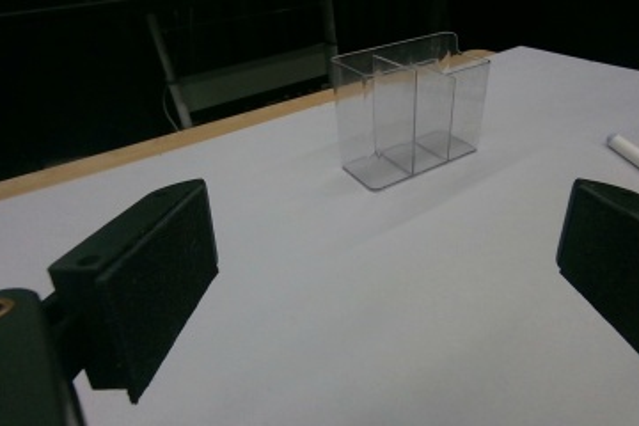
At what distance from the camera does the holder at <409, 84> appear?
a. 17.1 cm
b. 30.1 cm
b
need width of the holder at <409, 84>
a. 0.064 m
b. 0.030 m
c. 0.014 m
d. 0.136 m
d
